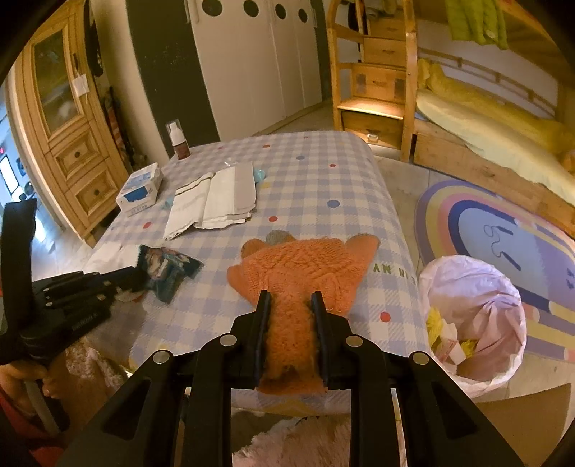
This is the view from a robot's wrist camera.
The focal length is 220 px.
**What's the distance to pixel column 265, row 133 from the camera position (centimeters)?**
approximately 157.9 centimeters

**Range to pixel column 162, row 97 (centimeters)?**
approximately 79.7 centimeters

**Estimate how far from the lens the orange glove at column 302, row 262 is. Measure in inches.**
approximately 5.6 inches

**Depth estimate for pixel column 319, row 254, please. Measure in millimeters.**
approximately 148 millimeters

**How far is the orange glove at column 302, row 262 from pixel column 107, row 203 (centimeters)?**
approximately 126.9 centimeters

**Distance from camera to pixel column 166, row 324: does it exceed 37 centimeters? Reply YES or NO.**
NO

